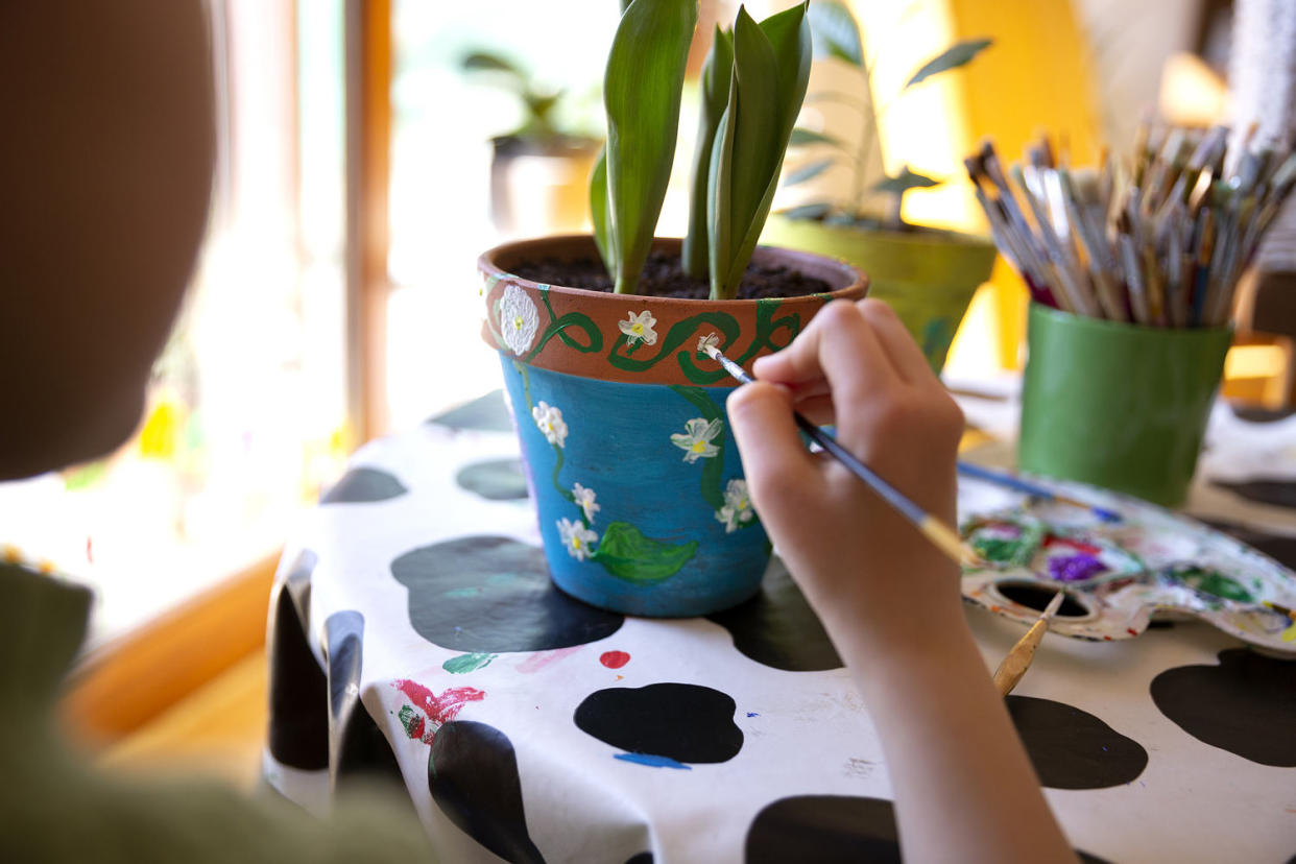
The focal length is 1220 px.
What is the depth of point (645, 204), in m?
0.488
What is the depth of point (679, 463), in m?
0.478
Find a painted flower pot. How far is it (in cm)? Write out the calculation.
Location: (639, 428)
Opposite edges: (588, 236), (673, 615)
Size in pixels = sqrt((673 - 588)**2 + (615 - 236)**2) = 388 px
True size ~ 15.3 cm
Distance from the camera = focal length * true size / size in pixels = 1220 * 15.3 / 388 = 48.1 cm
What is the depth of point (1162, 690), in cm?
47.7
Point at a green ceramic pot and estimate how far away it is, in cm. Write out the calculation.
Location: (904, 271)
Opposite edges: (769, 219), (970, 300)
Size in pixels = sqrt((970 - 769)**2 + (300 - 219)**2) = 217 px
True size ~ 12.3 cm
Distance from the camera = focal length * true size / size in pixels = 1220 * 12.3 / 217 = 69.2 cm
